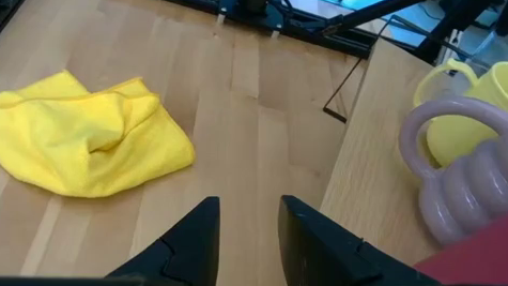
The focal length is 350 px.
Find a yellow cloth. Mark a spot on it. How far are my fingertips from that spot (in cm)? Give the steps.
Where the fingertips would meet: pixel (250, 210), depth: about 11.0 cm
Yellow cloth: pixel (85, 143), depth: about 35.0 cm
Forward = object depth - fingertip depth = 35.0 - 11.0 = 24.0 cm
Right of the fingertips: about -14.5 cm
Down from the fingertips: about -2.6 cm
Straight-line distance = sqrt(forward^2 + right^2 + down^2) = sqrt(24.0^2 + (-14.5)^2 + (-2.6)^2) = 28.2 cm
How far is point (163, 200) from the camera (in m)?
0.404
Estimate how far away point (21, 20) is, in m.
0.508
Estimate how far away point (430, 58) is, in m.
0.679
